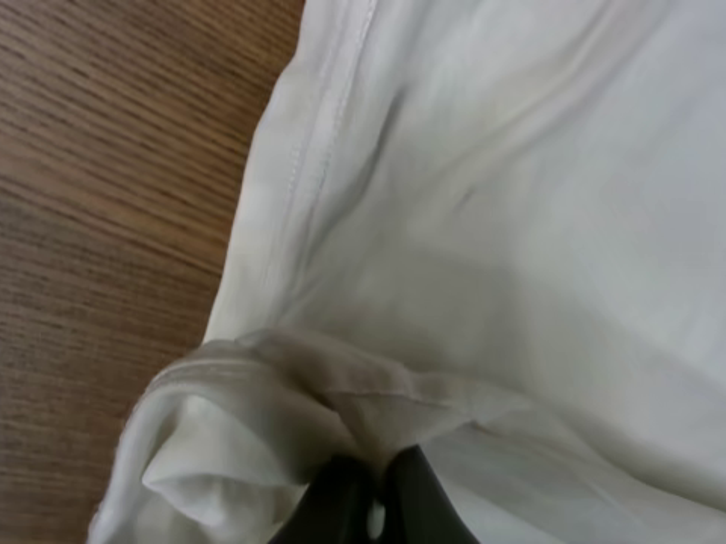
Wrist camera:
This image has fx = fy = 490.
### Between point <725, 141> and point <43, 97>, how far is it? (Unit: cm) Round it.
22 centimetres

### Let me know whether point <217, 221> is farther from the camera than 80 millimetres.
yes

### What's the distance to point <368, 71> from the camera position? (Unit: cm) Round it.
13 centimetres

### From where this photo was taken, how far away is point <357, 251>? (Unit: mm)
151 millimetres

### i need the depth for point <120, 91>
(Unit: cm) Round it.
12 centimetres

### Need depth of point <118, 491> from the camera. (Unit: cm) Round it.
14 centimetres

